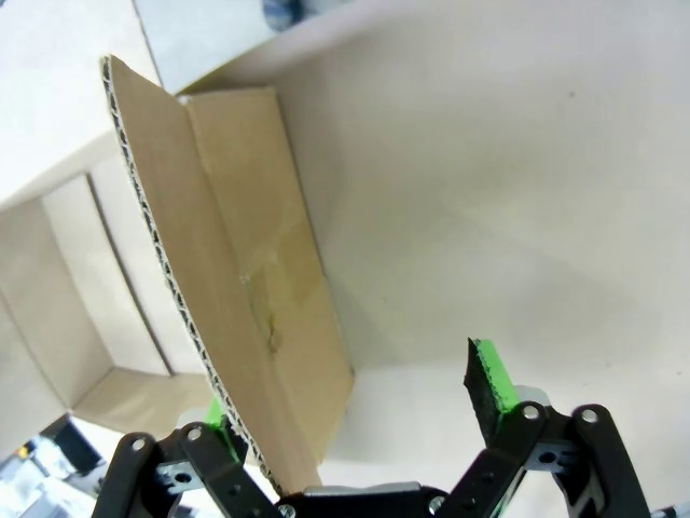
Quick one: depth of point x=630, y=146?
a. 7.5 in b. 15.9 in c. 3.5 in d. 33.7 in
a. 7.5 in
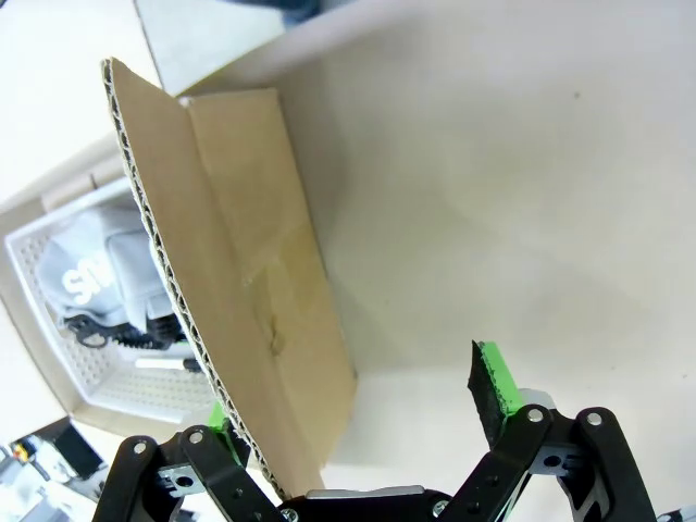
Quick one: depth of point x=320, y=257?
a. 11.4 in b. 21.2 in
a. 11.4 in
